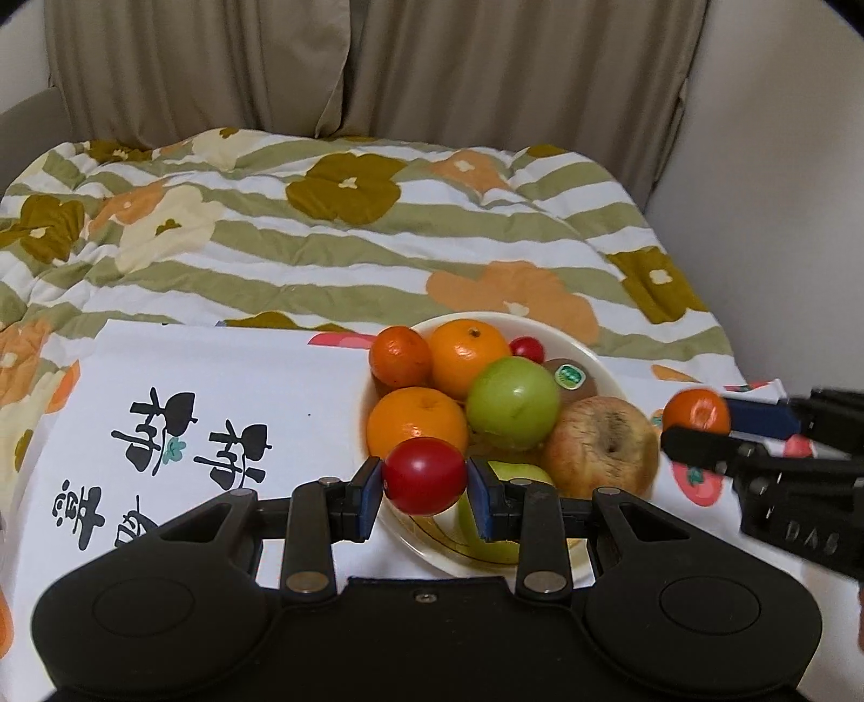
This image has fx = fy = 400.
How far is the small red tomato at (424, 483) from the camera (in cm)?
14.9
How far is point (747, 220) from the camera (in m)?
0.710
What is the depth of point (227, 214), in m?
0.689
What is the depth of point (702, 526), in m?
0.239
